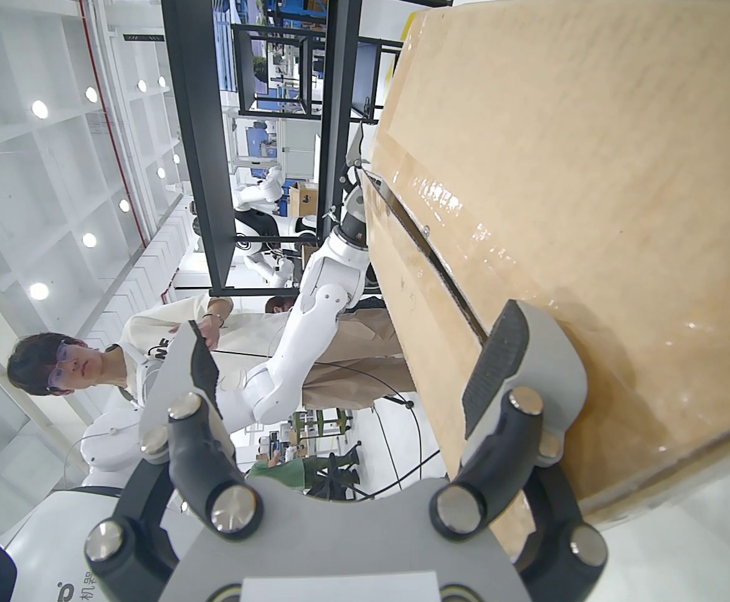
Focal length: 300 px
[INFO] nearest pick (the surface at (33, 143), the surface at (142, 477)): the surface at (142, 477)
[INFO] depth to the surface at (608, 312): 0.079 metres
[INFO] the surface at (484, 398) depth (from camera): 0.082 metres
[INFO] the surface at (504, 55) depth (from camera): 0.125 metres
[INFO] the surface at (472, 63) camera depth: 0.145 metres
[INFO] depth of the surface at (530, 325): 0.085 metres
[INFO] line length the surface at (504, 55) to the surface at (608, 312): 0.122 metres
